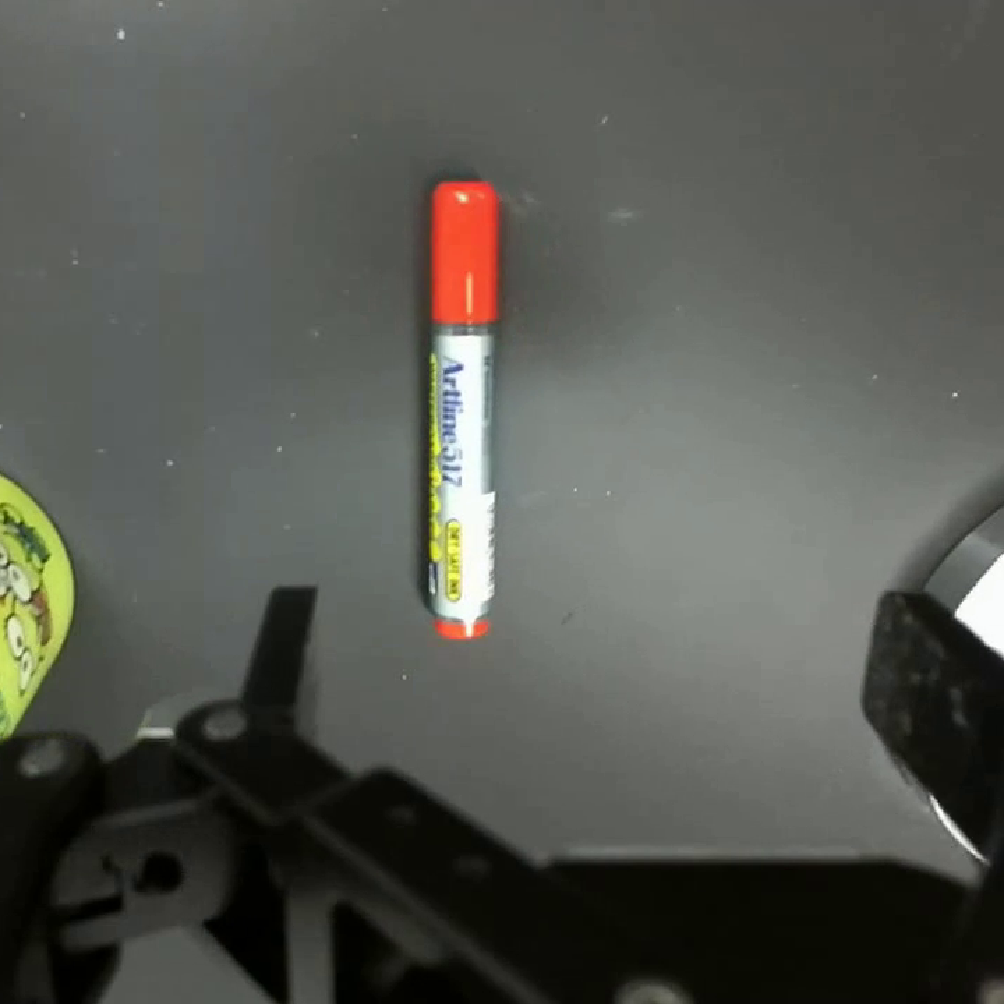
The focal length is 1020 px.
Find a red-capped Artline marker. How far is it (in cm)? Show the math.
Location: (463, 225)
Edges: (460, 638), (466, 182)
Size in the image = sqrt((466 - 460)^2 + (638 - 182)^2) = 456 px
True size ≈ 13.2 cm
Depth = focal length * true size / size in the image = 1020 * 13.2 / 456 = 29.5 cm
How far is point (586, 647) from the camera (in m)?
0.33
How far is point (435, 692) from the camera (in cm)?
33.1
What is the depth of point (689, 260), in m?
0.29
